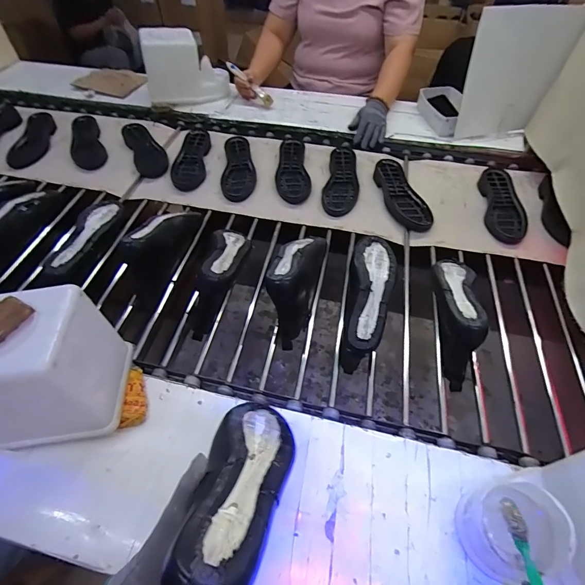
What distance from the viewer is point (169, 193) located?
0.91 m

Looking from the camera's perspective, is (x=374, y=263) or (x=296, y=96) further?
(x=296, y=96)

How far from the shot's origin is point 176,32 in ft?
3.63

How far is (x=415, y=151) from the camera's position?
1.02 m

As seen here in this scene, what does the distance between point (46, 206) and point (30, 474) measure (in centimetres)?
60.7

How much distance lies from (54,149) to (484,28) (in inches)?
48.38

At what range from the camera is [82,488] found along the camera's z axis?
1.495ft

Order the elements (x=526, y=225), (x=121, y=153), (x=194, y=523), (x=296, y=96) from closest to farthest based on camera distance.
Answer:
(x=194, y=523) < (x=526, y=225) < (x=121, y=153) < (x=296, y=96)

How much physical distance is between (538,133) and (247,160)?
2.478 ft

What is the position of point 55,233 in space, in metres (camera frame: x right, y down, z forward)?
(-0.556, -0.139, 0.838)

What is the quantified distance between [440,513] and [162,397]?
406 mm

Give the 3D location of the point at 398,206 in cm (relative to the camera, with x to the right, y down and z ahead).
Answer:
(25.9, -21.0, 87.1)

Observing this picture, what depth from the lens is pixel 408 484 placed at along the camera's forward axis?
1.528 feet

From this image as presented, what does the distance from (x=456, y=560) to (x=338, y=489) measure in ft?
0.50

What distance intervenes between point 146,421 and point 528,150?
1114 millimetres

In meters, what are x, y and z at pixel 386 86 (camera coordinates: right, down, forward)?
(0.292, -0.636, 1.102)

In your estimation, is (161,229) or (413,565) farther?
(161,229)

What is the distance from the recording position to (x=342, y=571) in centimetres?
40.9

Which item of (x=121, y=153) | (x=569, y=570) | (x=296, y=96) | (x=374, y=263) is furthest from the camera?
(x=296, y=96)

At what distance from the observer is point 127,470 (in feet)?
1.55

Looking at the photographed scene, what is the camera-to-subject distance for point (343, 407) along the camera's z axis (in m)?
0.72

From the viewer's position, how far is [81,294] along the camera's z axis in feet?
1.48

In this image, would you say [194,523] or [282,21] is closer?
[194,523]
